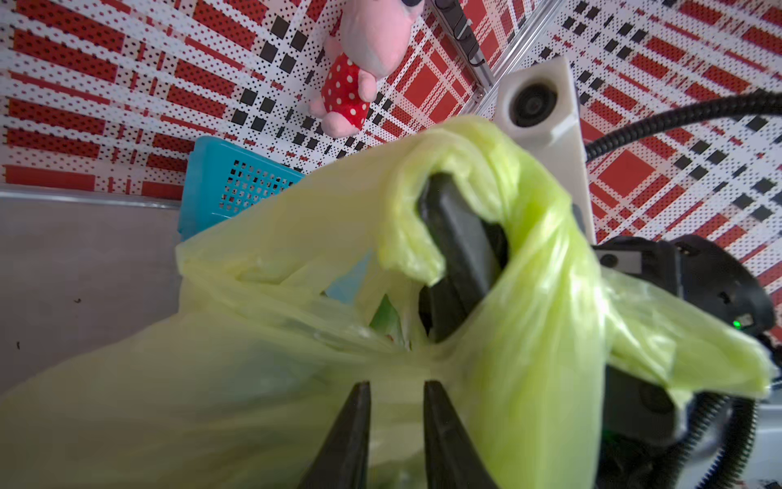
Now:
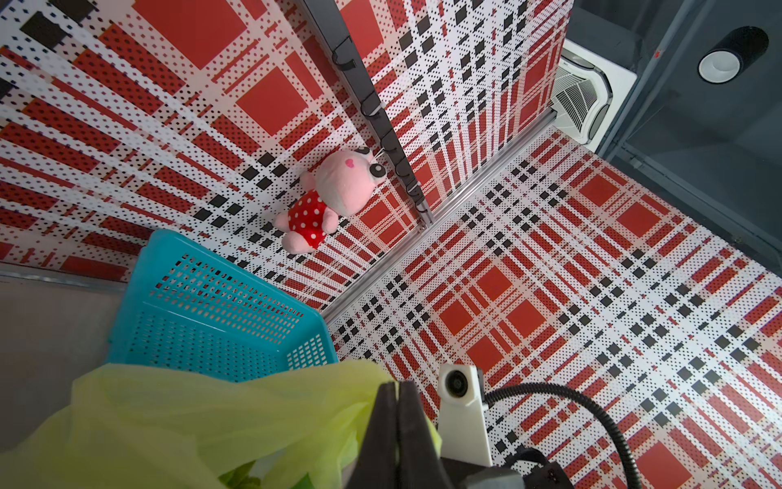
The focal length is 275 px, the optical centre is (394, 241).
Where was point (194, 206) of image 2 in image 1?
[227, 108]
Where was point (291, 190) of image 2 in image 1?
[318, 68]
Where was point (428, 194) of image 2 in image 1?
[483, 43]
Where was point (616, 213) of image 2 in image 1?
out of view
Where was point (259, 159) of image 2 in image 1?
[272, 29]
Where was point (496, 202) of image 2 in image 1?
[578, 30]
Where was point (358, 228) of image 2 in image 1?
[404, 109]
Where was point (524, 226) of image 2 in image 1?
[623, 52]
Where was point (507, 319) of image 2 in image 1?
[599, 179]
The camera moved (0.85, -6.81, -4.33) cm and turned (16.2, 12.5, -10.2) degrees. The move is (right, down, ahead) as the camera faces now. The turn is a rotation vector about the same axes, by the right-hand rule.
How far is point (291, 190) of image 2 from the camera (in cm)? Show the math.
In image 1: (318, 68)
Lens distortion: small, but non-square pixels can throw off triangulation
Depth by eye ≈ 50.6 cm
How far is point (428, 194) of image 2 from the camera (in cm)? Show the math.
In image 1: (483, 43)
Lens distortion: small, but non-square pixels can throw off triangulation
Depth by eye ≈ 77.3 cm
